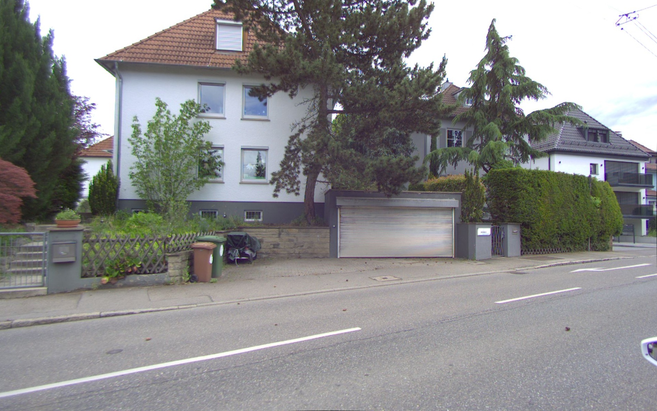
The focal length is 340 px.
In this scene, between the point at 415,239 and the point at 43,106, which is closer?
the point at 43,106

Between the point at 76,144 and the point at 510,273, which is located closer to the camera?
the point at 510,273

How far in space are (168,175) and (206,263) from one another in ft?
21.8

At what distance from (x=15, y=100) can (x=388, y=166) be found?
10589mm

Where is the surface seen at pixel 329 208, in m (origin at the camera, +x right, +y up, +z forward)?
(-0.06, -0.03, 13.30)

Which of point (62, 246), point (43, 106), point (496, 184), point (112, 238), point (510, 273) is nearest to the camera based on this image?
point (62, 246)

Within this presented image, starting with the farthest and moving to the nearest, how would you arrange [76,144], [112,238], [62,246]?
[76,144] → [112,238] → [62,246]

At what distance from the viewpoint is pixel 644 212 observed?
1183 inches

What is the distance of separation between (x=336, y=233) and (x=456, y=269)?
4737 mm

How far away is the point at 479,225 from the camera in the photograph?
43.6 ft

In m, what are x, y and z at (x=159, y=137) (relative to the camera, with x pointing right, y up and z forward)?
(-7.17, 2.83, 14.07)

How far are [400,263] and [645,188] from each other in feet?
137

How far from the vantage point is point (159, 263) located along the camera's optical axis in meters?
7.78

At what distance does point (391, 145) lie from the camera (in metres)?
20.5

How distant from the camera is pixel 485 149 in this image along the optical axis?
16399mm

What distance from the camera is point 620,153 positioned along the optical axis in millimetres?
30688

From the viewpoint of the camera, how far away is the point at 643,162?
126ft

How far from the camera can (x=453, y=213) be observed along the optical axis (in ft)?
45.5

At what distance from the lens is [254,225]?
506 inches

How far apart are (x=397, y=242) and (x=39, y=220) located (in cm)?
1339

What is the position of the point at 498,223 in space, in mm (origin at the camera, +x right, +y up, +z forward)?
(7006, -613, 14124)

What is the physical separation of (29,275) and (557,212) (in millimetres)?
18800

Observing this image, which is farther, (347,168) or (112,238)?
(347,168)
